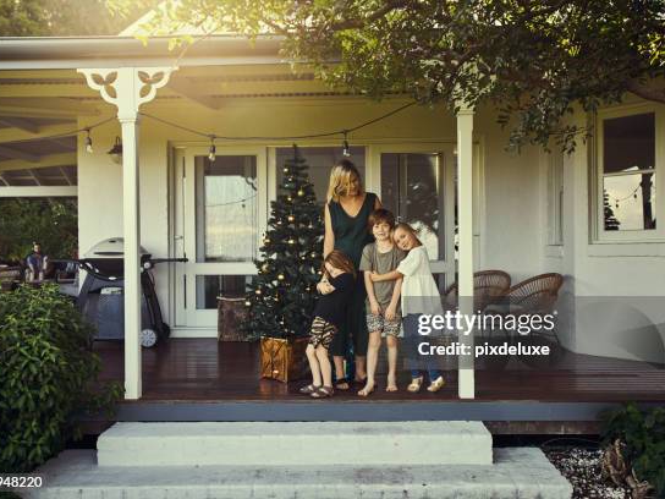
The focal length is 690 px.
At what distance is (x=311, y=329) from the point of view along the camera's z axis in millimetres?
5099

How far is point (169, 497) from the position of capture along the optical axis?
4.17 meters

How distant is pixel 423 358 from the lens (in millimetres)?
5036

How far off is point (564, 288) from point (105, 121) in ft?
16.3

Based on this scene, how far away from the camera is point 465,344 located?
4753mm

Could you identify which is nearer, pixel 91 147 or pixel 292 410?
pixel 292 410

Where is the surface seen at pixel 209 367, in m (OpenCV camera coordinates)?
(-1.07, 1.03, 6.04)

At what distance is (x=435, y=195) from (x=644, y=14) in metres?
3.78

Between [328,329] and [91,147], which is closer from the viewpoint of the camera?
[328,329]

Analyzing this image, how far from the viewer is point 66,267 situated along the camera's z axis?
48.3ft

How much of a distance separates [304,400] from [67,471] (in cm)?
159

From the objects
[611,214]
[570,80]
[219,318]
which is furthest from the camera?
[219,318]

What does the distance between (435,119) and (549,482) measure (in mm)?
4513

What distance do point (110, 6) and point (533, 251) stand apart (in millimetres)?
5105

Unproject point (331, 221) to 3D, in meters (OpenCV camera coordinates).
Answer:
(0.00, -0.20, 5.08)

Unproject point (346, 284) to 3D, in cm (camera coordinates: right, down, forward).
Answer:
(10, 24, 485)

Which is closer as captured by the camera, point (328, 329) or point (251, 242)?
point (328, 329)

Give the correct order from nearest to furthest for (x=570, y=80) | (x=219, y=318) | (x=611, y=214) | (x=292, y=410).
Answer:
(x=570, y=80), (x=292, y=410), (x=611, y=214), (x=219, y=318)

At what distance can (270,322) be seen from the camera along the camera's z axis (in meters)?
5.37

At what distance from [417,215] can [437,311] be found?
3.00m

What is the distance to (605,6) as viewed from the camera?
421 centimetres

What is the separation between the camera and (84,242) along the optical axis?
7953 millimetres

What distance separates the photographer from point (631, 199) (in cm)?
638
